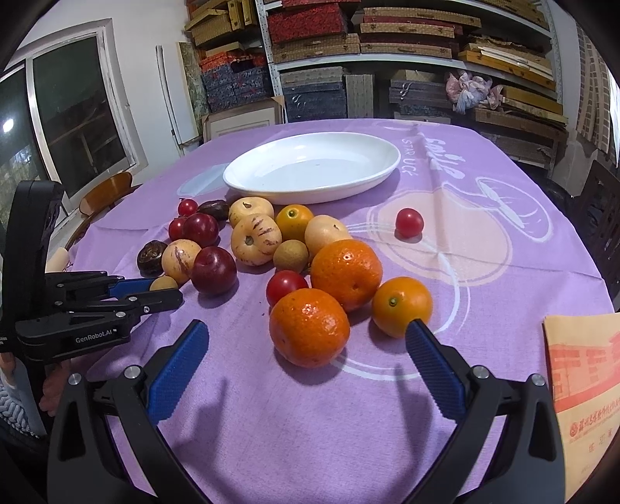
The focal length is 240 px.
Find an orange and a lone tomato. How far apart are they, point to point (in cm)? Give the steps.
Orange: at (309, 326), depth ≈ 11.4 cm
Lone tomato: at (408, 222), depth ≈ 19.9 cm
Gap across the image ≈ 11.1 cm
Depth gap = 19.9 - 11.4 = 8.5 cm
Total distance = sqrt(gap across the image^2 + depth gap^2) = sqrt(11.1^2 + 8.5^2) = 14.0 cm
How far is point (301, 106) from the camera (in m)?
1.300
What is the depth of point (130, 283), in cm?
16.7
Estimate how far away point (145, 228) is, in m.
0.319
